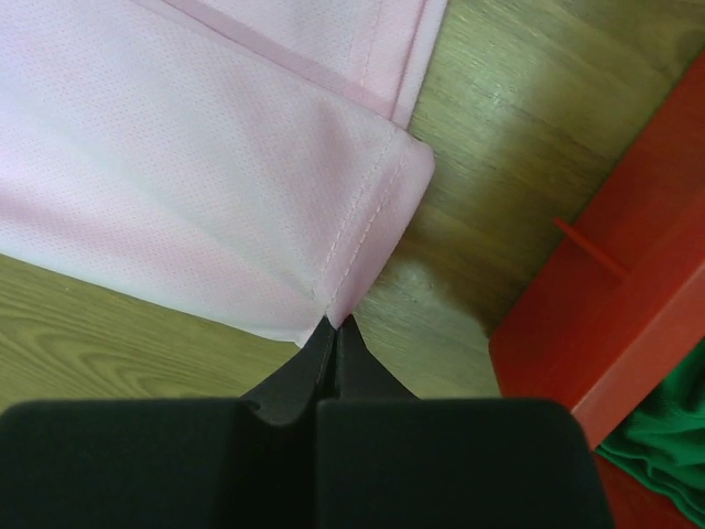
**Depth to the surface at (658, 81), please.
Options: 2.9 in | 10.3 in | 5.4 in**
5.4 in

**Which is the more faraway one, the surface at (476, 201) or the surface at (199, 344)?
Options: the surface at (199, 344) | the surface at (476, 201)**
the surface at (199, 344)

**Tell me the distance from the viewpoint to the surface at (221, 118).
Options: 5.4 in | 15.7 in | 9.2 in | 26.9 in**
5.4 in

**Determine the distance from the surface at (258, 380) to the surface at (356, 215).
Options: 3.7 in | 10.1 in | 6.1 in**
3.7 in

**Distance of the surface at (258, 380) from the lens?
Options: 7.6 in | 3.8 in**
7.6 in

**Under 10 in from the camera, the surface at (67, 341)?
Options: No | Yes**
Yes

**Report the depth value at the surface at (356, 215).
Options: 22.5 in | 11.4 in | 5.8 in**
5.8 in

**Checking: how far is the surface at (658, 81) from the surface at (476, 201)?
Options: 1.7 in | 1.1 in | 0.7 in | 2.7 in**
2.7 in

